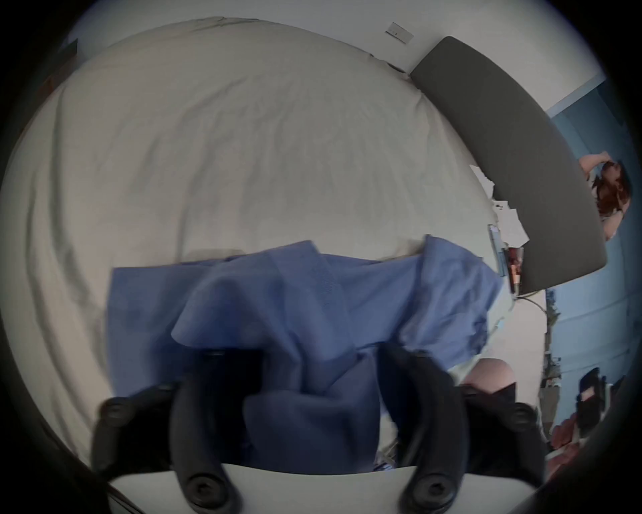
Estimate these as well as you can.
Of the point at <375, 160> and the point at <219, 173>, the camera is farther from the point at <375, 160>.
The real-world distance between the point at <219, 173> and the point at <375, 160> is approximately 197 millimetres.
Going straight from the point at <318, 232> to the point at <347, 116> covers 223 millimetres.
From the viewpoint of this photo, the point at <347, 116> is 246 millimetres away.
Comparing how far the point at <337, 98> and the point at <318, 232> are from the camera, the farther is the point at <337, 98>.
The camera sees the point at <167, 264> at a depth of 103 millimetres.
The point at <343, 228> appears at a camera distance of 174 millimetres.
